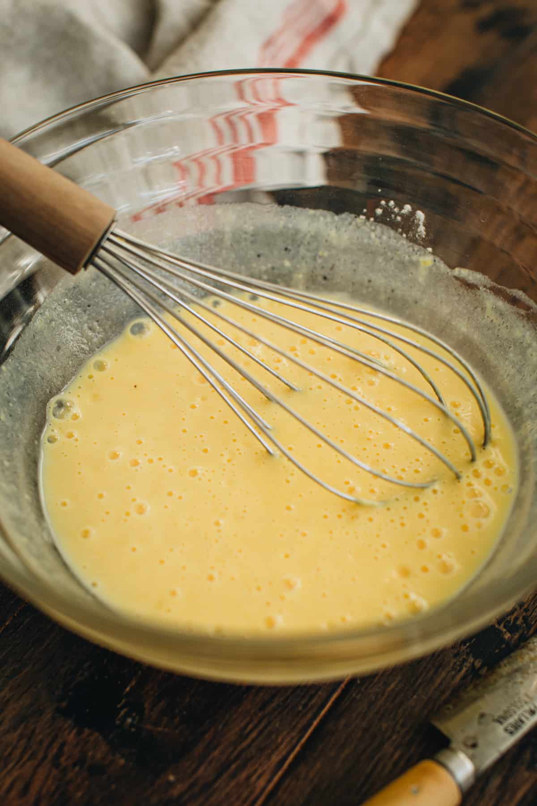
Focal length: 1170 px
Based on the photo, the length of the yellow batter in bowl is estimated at 153 mm.
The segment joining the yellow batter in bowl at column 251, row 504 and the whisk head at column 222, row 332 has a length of 61 mm.
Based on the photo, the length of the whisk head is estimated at 138 mm.
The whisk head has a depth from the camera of 399 mm.
